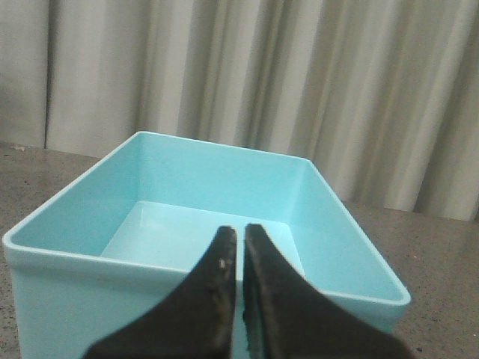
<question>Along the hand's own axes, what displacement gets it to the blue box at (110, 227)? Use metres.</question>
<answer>left by 0.136, then down by 0.133, then forward by 0.257</answer>
